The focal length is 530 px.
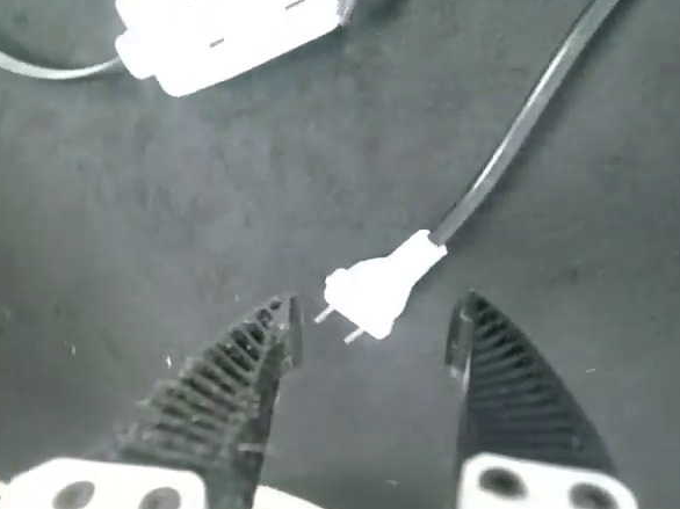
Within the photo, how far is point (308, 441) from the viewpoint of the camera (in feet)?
0.66

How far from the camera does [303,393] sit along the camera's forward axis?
191 mm

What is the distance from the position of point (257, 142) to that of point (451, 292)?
0.08 m

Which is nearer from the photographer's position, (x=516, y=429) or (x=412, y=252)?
(x=516, y=429)

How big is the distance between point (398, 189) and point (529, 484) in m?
0.10

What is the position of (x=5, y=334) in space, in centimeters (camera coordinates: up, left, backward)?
(-2.7, 11.4, -18.1)

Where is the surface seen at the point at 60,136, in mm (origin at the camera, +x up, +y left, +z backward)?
(35, 82, -155)

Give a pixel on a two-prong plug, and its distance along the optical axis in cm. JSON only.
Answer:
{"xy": [375, 293], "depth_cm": 17.0}

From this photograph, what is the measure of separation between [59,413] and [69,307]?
0.04 meters

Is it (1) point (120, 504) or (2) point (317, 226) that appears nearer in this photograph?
(1) point (120, 504)

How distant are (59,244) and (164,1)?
0.09 m

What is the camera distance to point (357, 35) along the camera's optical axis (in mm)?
143

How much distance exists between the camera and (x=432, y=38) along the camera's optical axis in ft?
0.47

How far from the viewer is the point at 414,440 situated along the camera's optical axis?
0.660ft

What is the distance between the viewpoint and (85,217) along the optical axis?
0.17 meters

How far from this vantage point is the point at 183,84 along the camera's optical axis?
0.444 ft

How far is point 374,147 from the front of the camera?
15.5cm

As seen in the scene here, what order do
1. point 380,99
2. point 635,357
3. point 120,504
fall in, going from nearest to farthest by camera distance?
point 120,504 < point 380,99 < point 635,357
